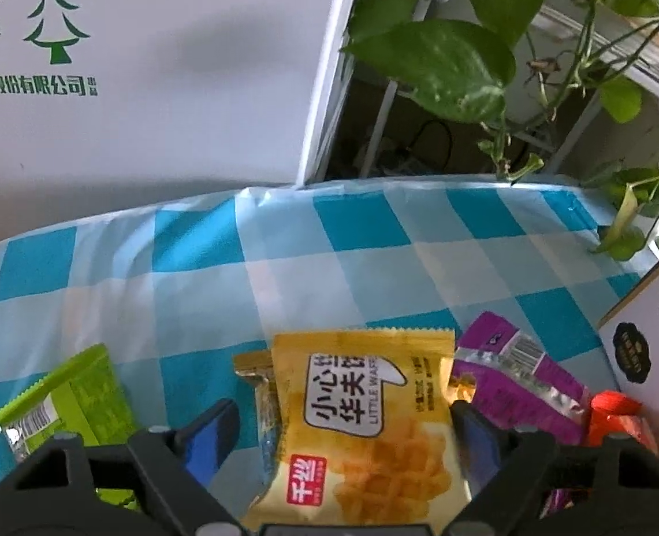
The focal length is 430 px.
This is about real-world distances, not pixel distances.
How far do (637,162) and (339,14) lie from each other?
1.036ft

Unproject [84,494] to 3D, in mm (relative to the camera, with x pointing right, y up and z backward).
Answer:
(-46, -40, -62)

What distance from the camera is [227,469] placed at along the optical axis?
17.0 cm

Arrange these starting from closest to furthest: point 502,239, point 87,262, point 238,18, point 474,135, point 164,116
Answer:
point 238,18 < point 87,262 < point 164,116 < point 502,239 < point 474,135

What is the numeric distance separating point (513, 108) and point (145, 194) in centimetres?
45.8

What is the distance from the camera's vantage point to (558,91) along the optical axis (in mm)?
225

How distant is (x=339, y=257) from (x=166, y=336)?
0.381ft

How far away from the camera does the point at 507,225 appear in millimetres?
327

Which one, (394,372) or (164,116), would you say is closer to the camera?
(394,372)

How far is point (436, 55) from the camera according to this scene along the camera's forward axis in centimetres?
16.2

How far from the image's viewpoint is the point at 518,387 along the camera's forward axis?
187 millimetres

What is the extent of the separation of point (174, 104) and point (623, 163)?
0.424 metres

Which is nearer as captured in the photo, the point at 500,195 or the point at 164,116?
the point at 164,116

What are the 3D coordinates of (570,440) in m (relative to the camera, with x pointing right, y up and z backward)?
(0.112, -0.078, -0.164)

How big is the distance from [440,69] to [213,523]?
176 mm

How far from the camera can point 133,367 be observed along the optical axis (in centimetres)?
19.4

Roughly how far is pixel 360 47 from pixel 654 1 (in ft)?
0.683

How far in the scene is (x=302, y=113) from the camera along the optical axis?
9.94 inches

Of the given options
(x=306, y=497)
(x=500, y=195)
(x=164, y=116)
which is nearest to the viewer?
(x=306, y=497)

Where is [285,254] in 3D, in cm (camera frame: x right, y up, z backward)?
(-2.7, 0.8, -26.2)

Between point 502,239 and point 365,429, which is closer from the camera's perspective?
point 365,429

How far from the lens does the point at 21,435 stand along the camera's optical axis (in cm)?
14.9

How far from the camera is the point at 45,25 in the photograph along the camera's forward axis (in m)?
0.208
